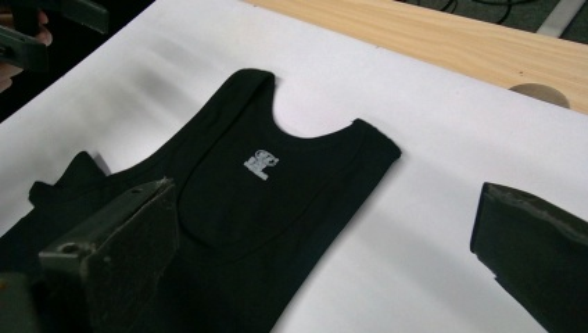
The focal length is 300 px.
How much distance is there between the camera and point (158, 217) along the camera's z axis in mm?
78

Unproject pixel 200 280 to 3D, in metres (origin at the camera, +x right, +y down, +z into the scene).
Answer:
(-0.073, 0.089, 0.236)

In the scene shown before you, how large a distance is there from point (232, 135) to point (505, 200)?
10.08 inches

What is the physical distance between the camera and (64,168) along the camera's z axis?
35.3 cm

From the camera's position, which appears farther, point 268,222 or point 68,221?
point 68,221

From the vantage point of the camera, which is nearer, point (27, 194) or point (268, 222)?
point (268, 222)

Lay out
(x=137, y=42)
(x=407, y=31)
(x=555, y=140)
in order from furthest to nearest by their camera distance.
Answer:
(x=137, y=42)
(x=407, y=31)
(x=555, y=140)

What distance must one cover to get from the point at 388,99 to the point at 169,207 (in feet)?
0.78

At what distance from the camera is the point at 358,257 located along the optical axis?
0.703 ft

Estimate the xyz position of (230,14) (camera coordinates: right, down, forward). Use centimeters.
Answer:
(-8.7, -21.4, 41.9)

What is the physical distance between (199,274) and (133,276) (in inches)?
7.35

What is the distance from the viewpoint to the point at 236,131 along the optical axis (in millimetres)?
304

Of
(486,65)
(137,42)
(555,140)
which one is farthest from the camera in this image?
(137,42)

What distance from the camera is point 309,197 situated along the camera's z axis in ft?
0.80

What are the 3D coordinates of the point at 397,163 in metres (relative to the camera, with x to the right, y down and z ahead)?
(0.084, -0.004, 0.242)

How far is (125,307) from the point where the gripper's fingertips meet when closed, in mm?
69

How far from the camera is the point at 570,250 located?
63mm

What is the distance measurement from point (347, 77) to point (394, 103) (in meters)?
0.06

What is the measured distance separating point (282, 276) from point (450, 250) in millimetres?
117

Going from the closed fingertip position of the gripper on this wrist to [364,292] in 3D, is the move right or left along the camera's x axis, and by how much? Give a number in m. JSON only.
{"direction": "right", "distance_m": 0.039}

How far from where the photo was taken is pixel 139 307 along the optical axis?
6.9 centimetres

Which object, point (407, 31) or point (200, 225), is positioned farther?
point (407, 31)

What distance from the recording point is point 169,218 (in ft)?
0.28

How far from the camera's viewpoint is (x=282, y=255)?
0.23 meters

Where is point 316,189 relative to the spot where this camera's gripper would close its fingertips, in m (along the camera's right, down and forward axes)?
(0.010, 0.009, 0.133)

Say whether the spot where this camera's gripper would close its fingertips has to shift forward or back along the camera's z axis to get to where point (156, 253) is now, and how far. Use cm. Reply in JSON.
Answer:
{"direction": "back", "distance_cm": 3.6}

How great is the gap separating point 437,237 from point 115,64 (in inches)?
18.59
